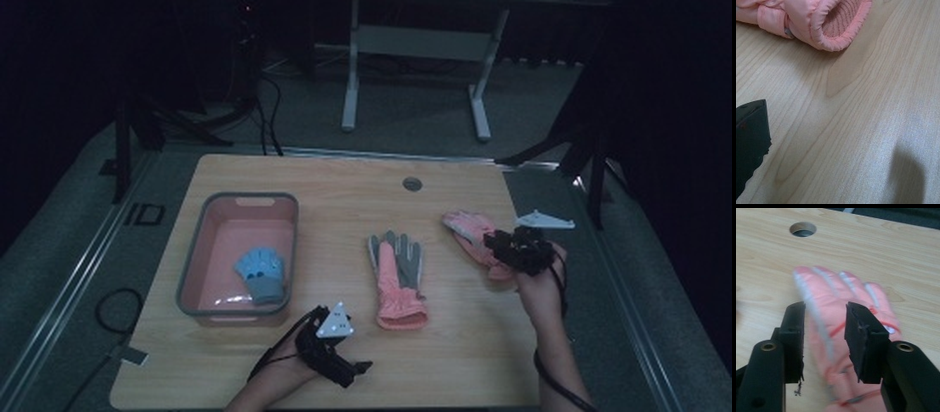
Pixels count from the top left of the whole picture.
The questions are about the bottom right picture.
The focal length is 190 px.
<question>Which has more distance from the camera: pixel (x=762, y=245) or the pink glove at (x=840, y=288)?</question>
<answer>pixel (x=762, y=245)</answer>
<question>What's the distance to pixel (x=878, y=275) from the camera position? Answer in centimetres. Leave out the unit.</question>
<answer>28.1</answer>
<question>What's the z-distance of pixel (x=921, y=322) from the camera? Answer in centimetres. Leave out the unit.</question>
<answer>24.2</answer>
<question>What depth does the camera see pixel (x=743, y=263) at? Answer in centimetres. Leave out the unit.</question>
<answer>26.6</answer>
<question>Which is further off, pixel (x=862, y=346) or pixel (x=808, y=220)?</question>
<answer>pixel (x=808, y=220)</answer>
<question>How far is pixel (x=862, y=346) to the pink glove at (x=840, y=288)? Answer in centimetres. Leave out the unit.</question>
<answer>12.2</answer>
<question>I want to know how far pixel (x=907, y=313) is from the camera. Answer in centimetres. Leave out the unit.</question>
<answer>24.8</answer>
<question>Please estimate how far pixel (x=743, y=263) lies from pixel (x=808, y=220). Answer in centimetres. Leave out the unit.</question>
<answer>15.8</answer>
